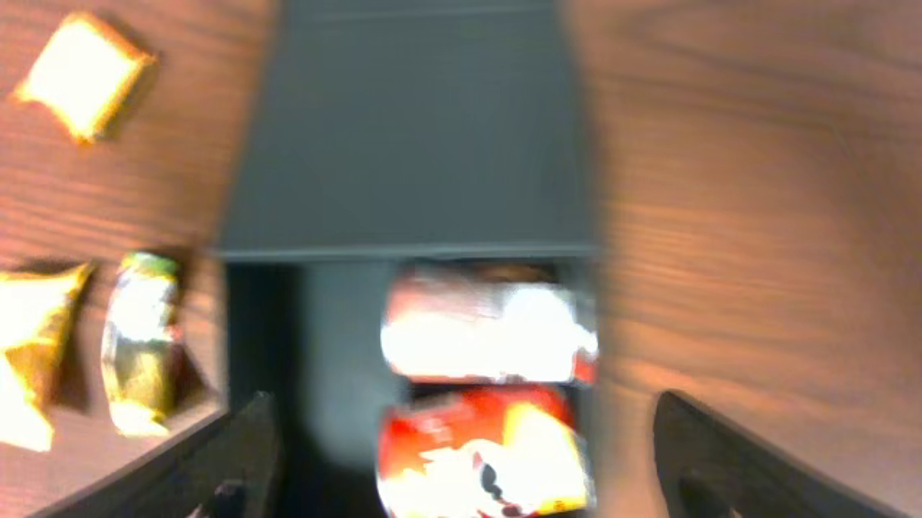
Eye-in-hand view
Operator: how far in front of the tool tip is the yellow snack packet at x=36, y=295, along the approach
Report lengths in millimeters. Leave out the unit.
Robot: 197
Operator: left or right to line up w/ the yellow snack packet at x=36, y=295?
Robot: left
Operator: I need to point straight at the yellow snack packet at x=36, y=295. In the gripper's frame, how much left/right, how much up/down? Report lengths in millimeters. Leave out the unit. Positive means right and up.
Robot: -282, -81
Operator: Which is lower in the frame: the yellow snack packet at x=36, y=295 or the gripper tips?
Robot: the gripper tips
